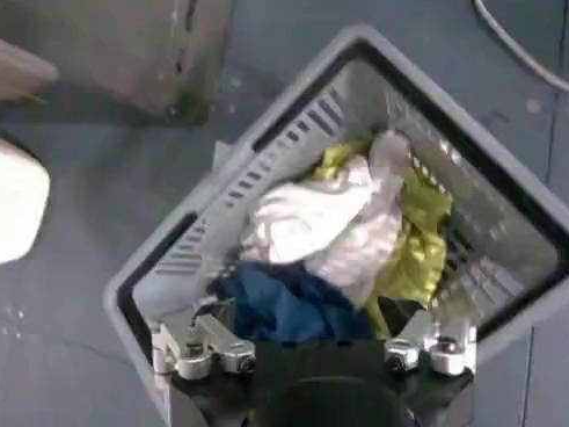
**Measure the straight-line distance from the basket located at x=526, y=219 to the spot at x=34, y=208. Tell me briefly.**
I get 83.2 cm.

**what is distance of the spot at x=34, y=208 to the camera
Tell me briefly.**
About 76.5 cm from the camera.

**Estimate depth: the basket located at x=526, y=219. Tell me briefly.**
Maybe 29.0 cm.

**What's the z-distance of the spot at x=460, y=91 from the camera? Tell me briefly.**
48.8 cm.

**Which of the spot at x=131, y=55 and the spot at x=374, y=56 is at the greater distance from the camera? Tell me briefly.**
The more distant is the spot at x=131, y=55.

**Which sits further from the lens, the spot at x=532, y=71 or the spot at x=8, y=130? Tell me briefly.**
The spot at x=8, y=130 is further away.

**Tell me the distance from the camera to the spot at x=420, y=221. Tell me briefly.**
The camera is 44.4 cm from the spot at x=420, y=221.

**From the spot at x=420, y=221, how far is the spot at x=374, y=56? Tell me briefly.**
19.9 cm or so.

